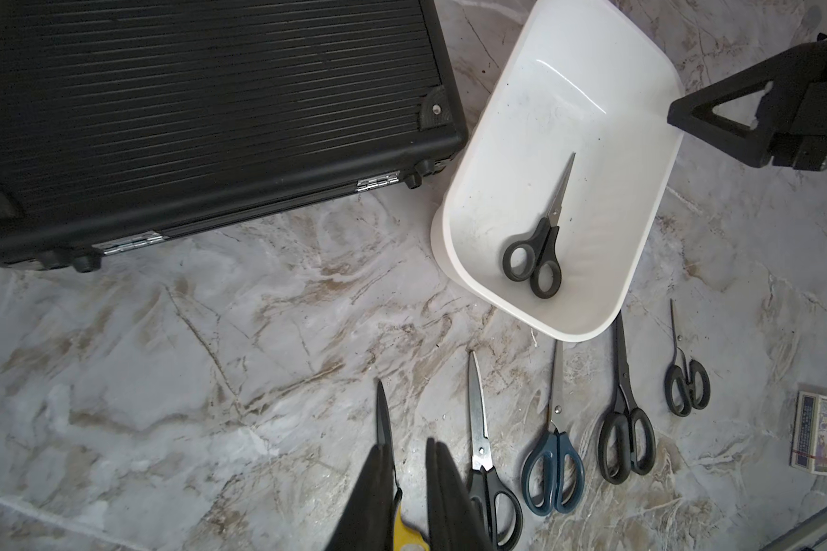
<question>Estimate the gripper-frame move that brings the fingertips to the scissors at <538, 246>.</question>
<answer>11.6 cm right, 2.2 cm down, 20.9 cm forward.</answer>
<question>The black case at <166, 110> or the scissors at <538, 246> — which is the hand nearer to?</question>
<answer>The black case.</answer>
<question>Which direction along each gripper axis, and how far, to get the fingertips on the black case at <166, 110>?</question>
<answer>13.5 cm left, 8.5 cm up, 13.2 cm forward.</answer>
